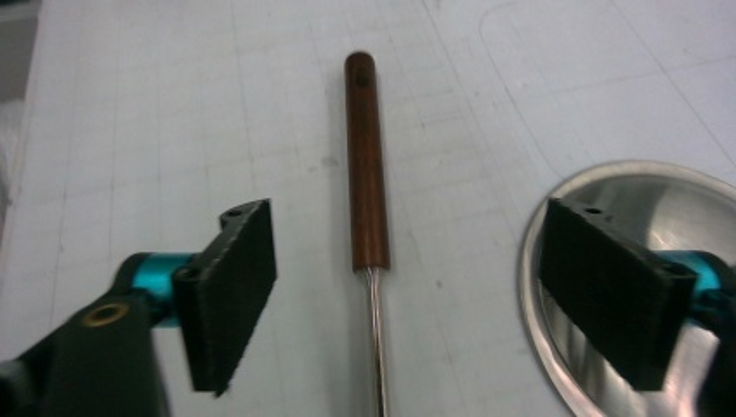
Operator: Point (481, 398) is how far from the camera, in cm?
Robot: 15.0 cm
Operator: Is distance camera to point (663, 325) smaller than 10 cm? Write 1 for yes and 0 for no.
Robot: 1
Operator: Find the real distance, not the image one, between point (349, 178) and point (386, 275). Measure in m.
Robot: 0.049 m
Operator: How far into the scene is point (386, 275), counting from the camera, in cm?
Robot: 17.0 cm
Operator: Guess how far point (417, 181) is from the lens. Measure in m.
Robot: 0.191 m
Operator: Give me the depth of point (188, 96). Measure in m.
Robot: 0.212 m
